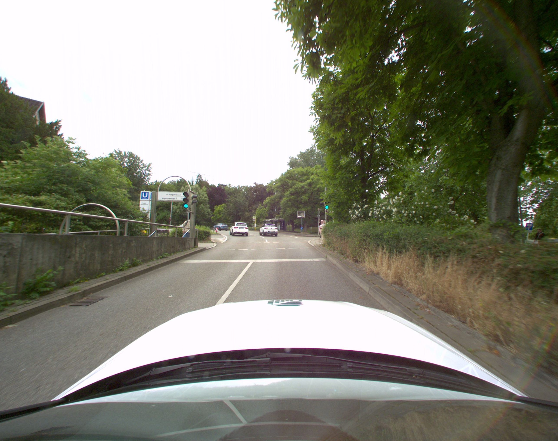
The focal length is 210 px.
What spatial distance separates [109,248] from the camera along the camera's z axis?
580 cm

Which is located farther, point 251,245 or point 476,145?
point 251,245

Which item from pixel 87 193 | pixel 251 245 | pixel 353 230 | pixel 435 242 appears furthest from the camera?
pixel 251 245

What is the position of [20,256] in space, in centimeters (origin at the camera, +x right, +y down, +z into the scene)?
(-458, 64, 382)

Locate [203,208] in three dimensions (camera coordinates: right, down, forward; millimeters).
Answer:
(-22654, -3487, 64327)

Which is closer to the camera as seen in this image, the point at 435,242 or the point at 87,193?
the point at 435,242

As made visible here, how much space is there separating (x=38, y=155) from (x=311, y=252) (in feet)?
38.0

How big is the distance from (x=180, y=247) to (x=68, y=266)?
5255 millimetres

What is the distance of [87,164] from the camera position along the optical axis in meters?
8.46

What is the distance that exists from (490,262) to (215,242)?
1513cm

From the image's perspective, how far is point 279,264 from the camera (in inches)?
296

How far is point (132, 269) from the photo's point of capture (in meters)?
6.27

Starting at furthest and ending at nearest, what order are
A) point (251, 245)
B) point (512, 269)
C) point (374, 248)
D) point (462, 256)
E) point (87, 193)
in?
1. point (251, 245)
2. point (87, 193)
3. point (374, 248)
4. point (462, 256)
5. point (512, 269)

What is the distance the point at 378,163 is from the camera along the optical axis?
916 centimetres

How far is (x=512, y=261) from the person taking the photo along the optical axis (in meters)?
2.32

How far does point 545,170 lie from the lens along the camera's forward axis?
16.2 ft

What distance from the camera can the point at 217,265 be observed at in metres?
7.49

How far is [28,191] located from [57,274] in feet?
18.6

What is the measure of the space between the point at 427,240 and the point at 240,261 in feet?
20.5

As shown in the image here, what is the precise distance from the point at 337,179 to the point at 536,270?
9.24m

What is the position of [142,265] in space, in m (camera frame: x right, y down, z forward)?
(-4.39, 1.43, 6.88)

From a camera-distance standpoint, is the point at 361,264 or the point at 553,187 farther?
the point at 553,187

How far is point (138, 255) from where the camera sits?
692 centimetres
